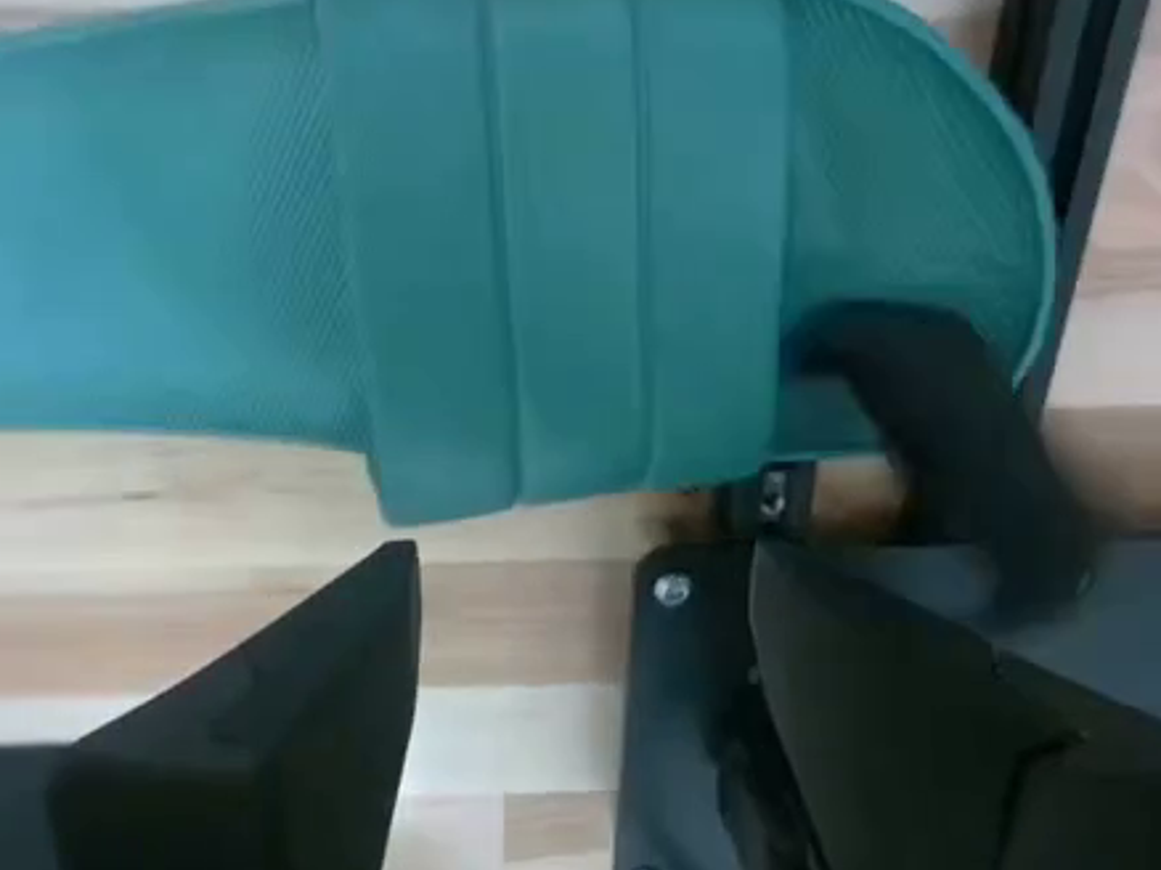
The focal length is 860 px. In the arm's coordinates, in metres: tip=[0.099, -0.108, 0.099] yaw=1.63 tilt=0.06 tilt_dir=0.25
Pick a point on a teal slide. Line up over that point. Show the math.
Teal slide: at (430, 210)
Spot straight below the gripper: (563, 419)
Gap right in the image ≈ -0.023 m
Gap up in the image ≈ 0.036 m
Image right, in the arm's axes = (cos(yaw), sin(yaw)) = (cos(1.63), sin(1.63)) = (-0.059, 0.998)
Image up, in the arm's axes = (-sin(yaw), cos(yaw)) = (-0.998, -0.059)
Move = gap right · image right + gap up · image up = -0.023 · (-0.059, 0.998) + 0.036 · (-0.998, -0.059) = (-0.035, -0.025) m
Target = tip + move = (0.099, -0.108) + (-0.035, -0.025) = (0.064, -0.133) m
Length of the move = √((-0.035)² + (-0.025)²) = 0.043 m
Lined up before moving (within 0.02 m)? 0.043 ≥ 0.02, so no
